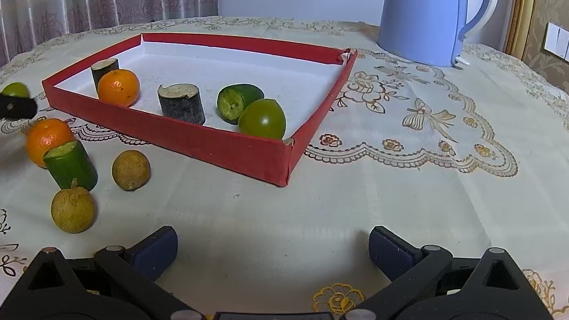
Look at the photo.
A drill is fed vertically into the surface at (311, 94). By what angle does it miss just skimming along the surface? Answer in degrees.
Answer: 87 degrees
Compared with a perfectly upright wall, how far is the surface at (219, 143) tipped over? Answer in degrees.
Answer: 7 degrees
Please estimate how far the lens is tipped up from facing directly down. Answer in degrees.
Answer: 52 degrees
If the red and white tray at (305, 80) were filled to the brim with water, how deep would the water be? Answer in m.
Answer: 0.03 meters
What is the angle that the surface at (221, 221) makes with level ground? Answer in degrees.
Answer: 0 degrees
